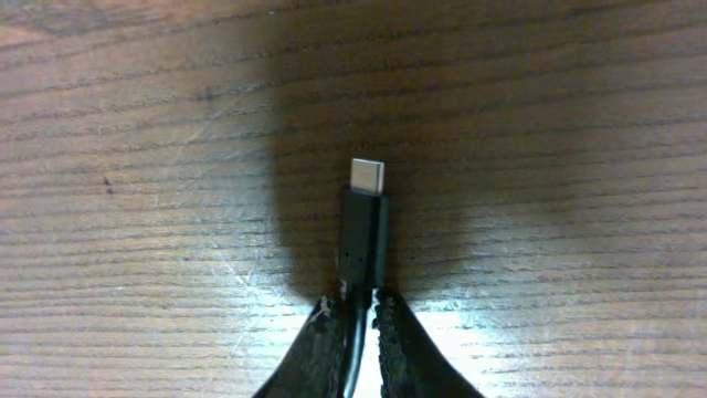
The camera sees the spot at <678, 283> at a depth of 86 mm.
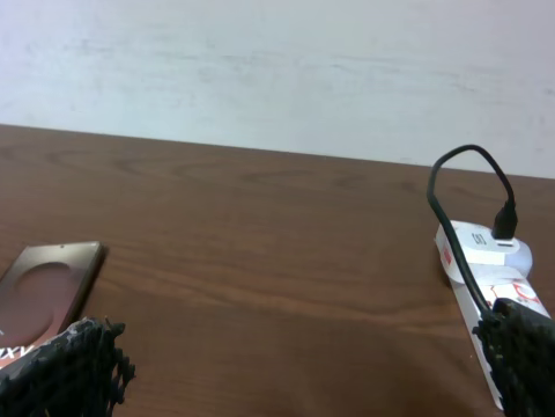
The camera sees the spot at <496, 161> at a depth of 581 mm.
